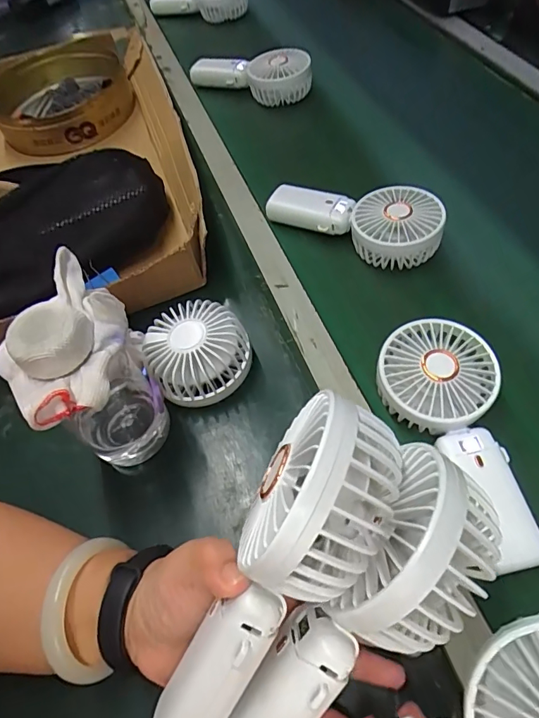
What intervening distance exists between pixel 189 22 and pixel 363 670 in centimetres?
93.8

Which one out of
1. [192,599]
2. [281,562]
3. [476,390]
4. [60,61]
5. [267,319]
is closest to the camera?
[281,562]

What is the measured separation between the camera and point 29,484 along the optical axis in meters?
0.364

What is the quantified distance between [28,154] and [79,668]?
0.579 m

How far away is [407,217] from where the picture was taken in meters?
0.438

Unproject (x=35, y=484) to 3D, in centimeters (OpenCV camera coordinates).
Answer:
(-18.5, 9.9, 36.3)

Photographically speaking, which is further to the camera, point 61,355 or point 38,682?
point 38,682

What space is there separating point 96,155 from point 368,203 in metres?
0.283

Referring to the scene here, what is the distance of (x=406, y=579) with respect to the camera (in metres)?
0.173

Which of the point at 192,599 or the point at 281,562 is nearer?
the point at 281,562

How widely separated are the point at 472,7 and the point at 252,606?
0.912 meters

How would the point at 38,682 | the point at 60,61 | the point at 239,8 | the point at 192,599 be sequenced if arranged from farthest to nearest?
the point at 239,8, the point at 60,61, the point at 38,682, the point at 192,599

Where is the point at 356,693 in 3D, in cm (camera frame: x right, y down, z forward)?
(5.0, 19.2, 26.4)

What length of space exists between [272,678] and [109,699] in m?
0.140

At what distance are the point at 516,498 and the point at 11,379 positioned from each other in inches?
12.84

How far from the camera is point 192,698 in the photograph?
0.666ft

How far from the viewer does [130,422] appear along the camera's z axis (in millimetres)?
360

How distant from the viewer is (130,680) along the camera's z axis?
0.941ft

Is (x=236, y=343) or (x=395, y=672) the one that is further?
(x=236, y=343)

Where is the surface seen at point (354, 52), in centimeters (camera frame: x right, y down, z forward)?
(15.8, -57.0, 84.6)

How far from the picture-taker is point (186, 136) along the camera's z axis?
0.605 metres

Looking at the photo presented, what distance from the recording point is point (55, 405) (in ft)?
0.841

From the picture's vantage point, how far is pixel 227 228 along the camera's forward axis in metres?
0.497
